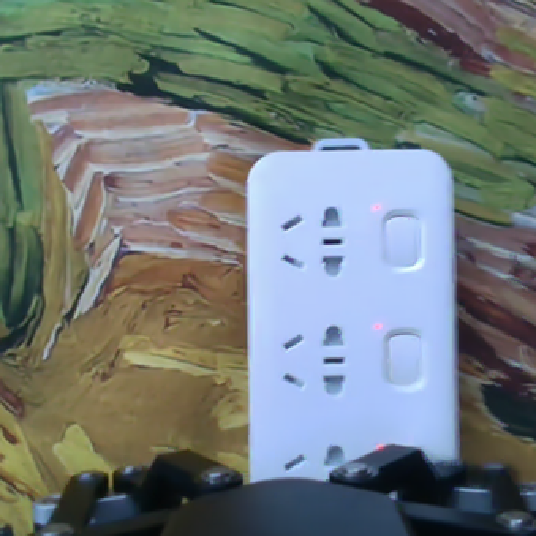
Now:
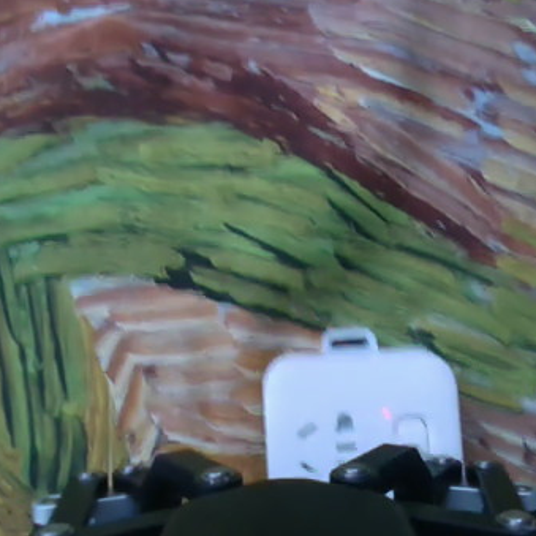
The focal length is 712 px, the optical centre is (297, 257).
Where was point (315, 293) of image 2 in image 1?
[295, 101]
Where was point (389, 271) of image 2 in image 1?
[376, 79]
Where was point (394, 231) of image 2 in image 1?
[382, 38]
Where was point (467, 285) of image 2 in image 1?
[457, 95]
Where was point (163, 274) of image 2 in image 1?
[126, 79]
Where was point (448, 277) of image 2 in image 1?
[437, 87]
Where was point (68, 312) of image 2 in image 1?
[23, 117]
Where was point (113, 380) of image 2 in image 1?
[71, 189]
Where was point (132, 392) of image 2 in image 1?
[91, 203]
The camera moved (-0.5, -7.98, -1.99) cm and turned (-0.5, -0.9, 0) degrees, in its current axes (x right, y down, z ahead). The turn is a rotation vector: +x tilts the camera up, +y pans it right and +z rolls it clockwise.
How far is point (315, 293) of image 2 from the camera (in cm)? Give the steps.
In image 1: (295, 101)
Lens distortion: small
Corrected for the turn = (295, 101) rotated by (0.5, 0.9, 0) degrees = (306, 94)
Disparity in y = 94 - 293 = -199 px
Pixels from centre = 94 - 257 = -163 px
Depth = (focal length * move down - pixels from centre * move ahead) / disparity = (712 * (-7.98) - (-163) * (-1.99)) / (-199) = (-5681.76 - 324.37) / (-199) = -6006.13 / (-199) = 30.2 cm
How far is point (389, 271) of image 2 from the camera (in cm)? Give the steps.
In image 1: (376, 79)
Lens distortion: small
Corrected for the turn = (376, 79) rotated by (0.5, 0.9, 0) degrees = (388, 72)
Disparity in y = 72 - 271 = -199 px
Pixels from centre = 72 - 257 = -185 px
Depth = (focal length * move down - pixels from centre * move ahead) / disparity = (712 * (-7.98) - (-185) * (-1.99)) / (-199) = (-5681.76 - 368.15) / (-199) = -6049.91 / (-199) = 30.4 cm
